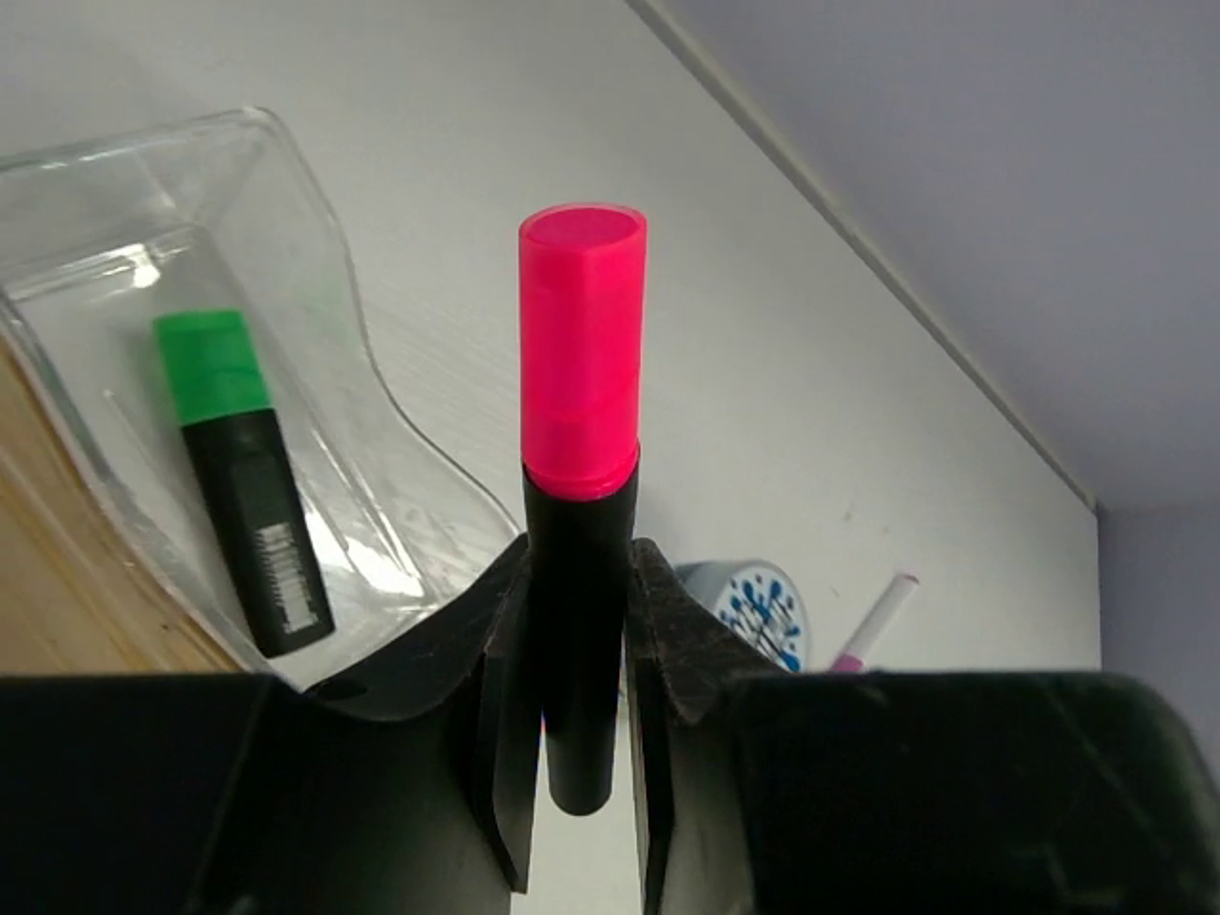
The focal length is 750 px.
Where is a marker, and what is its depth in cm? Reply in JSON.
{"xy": [582, 252], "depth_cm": 7.7}
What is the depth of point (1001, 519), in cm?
62.4
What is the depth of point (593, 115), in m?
0.37
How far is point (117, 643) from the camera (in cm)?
20.2
